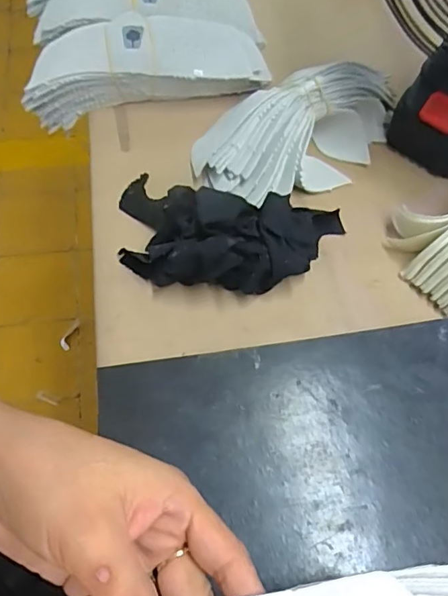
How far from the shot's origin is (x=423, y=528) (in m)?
0.272

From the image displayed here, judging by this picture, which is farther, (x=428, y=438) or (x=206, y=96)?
(x=206, y=96)

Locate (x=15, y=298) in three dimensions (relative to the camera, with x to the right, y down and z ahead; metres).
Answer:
(-0.513, 0.004, 1.237)

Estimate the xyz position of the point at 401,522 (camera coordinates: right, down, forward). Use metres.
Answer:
(0.103, 0.131, 0.274)

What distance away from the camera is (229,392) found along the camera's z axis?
310 mm

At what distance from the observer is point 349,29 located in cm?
58.0

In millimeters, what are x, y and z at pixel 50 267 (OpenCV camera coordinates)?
(-435, -74, 1265)

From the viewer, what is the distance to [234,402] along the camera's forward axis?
307mm

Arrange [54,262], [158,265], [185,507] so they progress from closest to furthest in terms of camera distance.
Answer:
[185,507], [158,265], [54,262]

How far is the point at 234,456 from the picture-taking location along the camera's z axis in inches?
11.41

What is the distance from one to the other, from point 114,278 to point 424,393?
0.771 ft

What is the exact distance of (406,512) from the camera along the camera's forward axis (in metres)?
0.278

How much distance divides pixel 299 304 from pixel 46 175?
1150 mm

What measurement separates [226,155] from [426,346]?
0.707 feet

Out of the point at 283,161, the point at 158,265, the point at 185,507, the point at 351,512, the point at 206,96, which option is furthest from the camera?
the point at 206,96

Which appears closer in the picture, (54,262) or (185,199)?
(185,199)

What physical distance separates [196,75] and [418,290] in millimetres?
259

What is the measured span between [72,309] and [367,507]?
105.4cm

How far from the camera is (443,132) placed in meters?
0.411

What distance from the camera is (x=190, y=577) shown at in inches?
7.67

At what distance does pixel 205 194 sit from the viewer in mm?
372

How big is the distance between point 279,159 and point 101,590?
328mm

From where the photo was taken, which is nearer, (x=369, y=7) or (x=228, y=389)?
(x=228, y=389)
